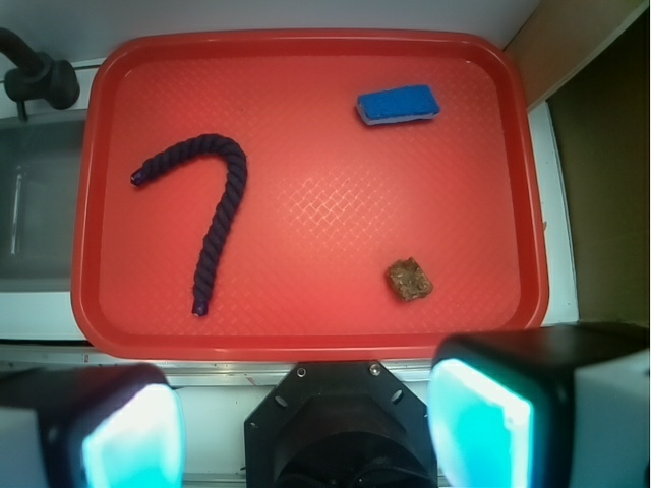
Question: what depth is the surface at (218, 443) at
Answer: 27.6 centimeters

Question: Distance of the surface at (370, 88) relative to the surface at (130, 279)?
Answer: 27.9 centimeters

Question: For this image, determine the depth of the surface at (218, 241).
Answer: 28.4 centimeters

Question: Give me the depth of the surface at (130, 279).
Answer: 28.5 centimeters

